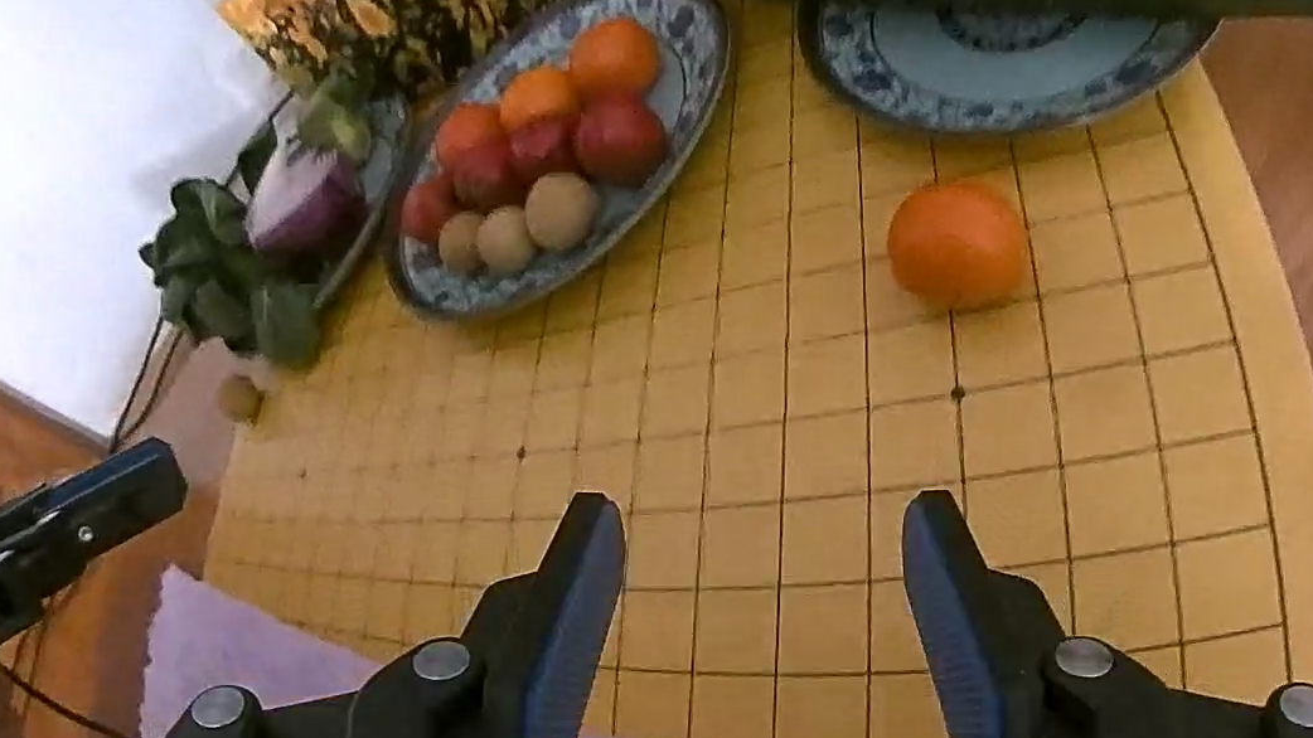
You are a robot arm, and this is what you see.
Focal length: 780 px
Hey, which is nearer the camera, the blue plate near (920,71) or the orange near (954,236)?
=> The orange
Width across the orange near (954,236), please. (Unit: millimetres) No need to be exact. Spell it out.
=> Thirty-four millimetres
Give me the direct distance from the grid board near (745,378) to the orange near (954,236). (Unit: millimetres) No need to be exact. Spell it out.
=> Seventy-three millimetres
